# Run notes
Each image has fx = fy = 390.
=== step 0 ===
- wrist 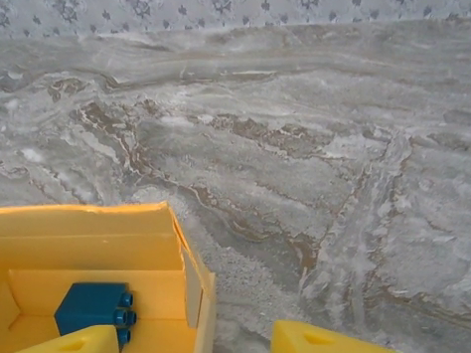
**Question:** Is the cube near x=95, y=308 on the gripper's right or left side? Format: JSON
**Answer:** {"answer": "left"}

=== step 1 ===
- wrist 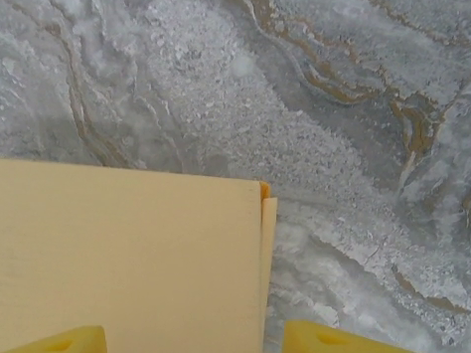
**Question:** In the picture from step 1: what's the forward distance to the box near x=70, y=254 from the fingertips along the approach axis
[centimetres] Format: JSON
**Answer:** {"answer_cm": 4.6}

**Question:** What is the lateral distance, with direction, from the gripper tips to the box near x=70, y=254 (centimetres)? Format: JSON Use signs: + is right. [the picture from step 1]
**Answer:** {"right_cm": -4.4}

